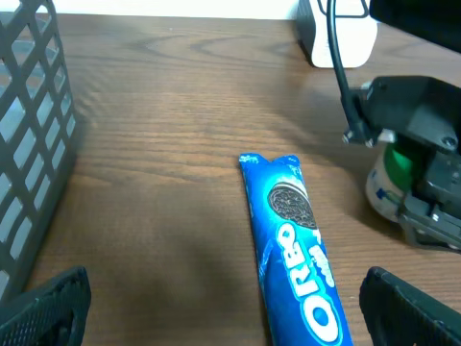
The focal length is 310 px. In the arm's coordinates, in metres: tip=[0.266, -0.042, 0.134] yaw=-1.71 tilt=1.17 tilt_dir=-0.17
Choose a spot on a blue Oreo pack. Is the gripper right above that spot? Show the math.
Blue Oreo pack: pixel (307, 320)
Going straight down, the gripper lands: below the picture
Error right in the picture ≈ 0.066 m
Error up in the picture ≈ 0.023 m
Picture right, in the arm's axes = (cos(yaw), sin(yaw)) = (cos(-1.71), sin(-1.71)) = (-0.139, -0.990)
Picture up, in the arm's axes = (-sin(yaw), cos(yaw)) = (0.990, -0.139)
Move = error right × picture right + error up × picture up = 0.066 × (-0.139, -0.990) + 0.023 × (0.990, -0.139) = (0.014, -0.069) m
Target = tip + move = (0.266, -0.042) + (0.014, -0.069) = (0.280, -0.111) m
Distance to move = √(0.014² + (-0.069)²) = 0.070 m
Lined up (within 0.02 m)? 0.070 ≥ 0.02, so no
